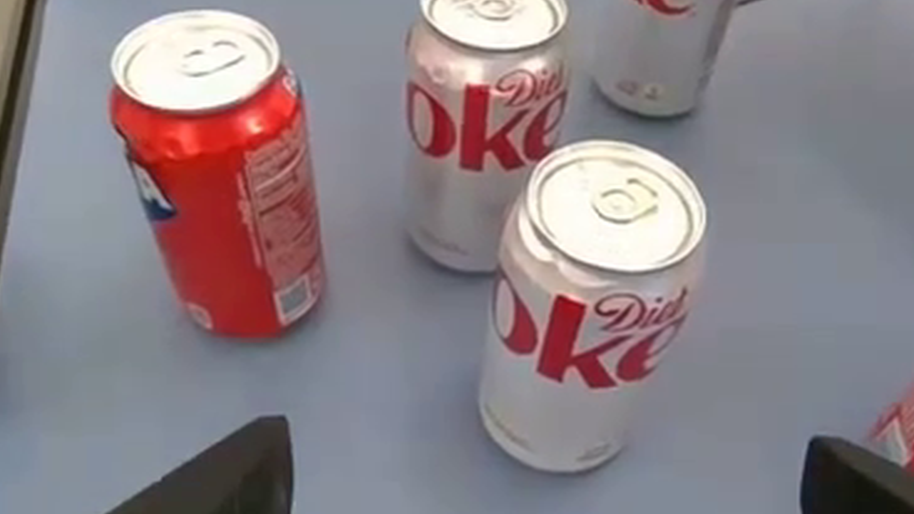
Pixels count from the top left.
In the image, the sideways direction toward the red can @ x=207, y=98 for the gripper is left.
Horizontally in the image, the silver Diet Coke can @ x=604, y=237 is, relative to the red can @ x=207, y=98, to the right.
In this shot, the vertical image direction of the red can @ x=207, y=98 with respect to the silver Diet Coke can @ x=604, y=237 is up.
